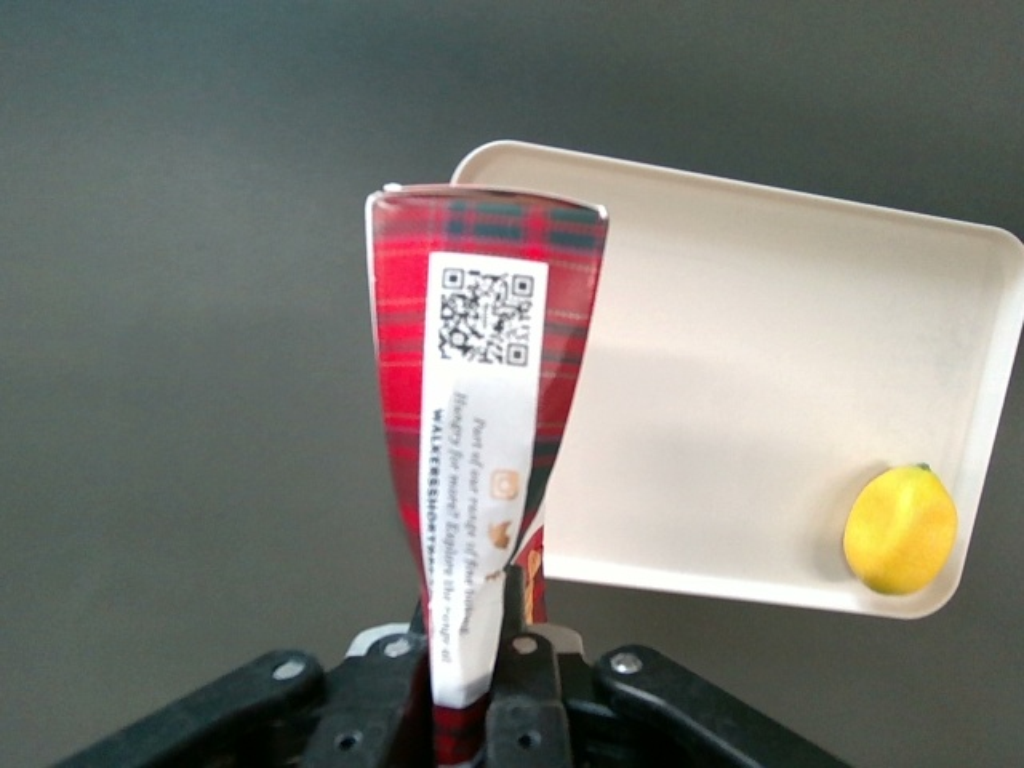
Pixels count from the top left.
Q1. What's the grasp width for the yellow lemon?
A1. 8 centimetres

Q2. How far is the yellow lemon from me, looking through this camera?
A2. 38 centimetres

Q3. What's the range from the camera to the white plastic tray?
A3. 41 centimetres

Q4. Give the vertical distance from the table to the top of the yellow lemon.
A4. 4 centimetres

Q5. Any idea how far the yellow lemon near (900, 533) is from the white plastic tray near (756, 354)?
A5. 14 centimetres

